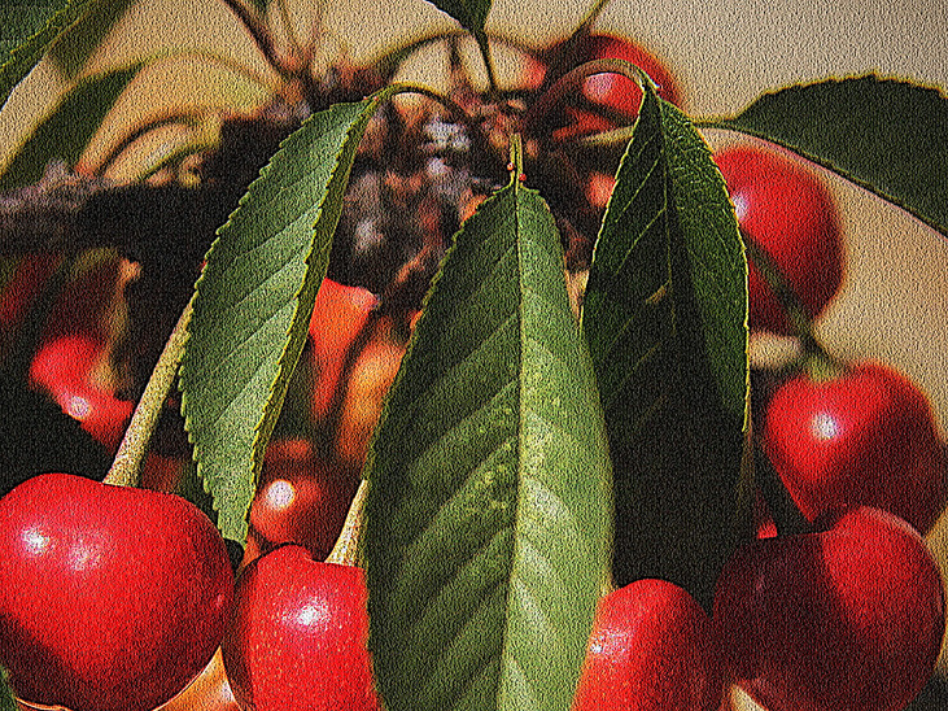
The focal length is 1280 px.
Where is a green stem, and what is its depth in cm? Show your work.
Location: (151, 405)
Edge pixels: (117, 484), (193, 299)
Size in pixels = sqrt((193 - 117)**2 + (484 - 299)**2) = 200 px
Real size ~ 2.0 cm
Depth = focal length * real size / size in pixels = 1280 * 2.0 / 200 = 12.8 cm
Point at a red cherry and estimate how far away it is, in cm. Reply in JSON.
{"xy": [100, 593], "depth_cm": 11.0}
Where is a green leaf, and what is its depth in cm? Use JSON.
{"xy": [490, 540], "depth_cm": 9.9}
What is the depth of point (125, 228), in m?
0.157
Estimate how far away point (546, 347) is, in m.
0.101
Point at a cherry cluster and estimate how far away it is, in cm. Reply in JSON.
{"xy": [295, 607], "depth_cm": 11.1}
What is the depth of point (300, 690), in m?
0.110
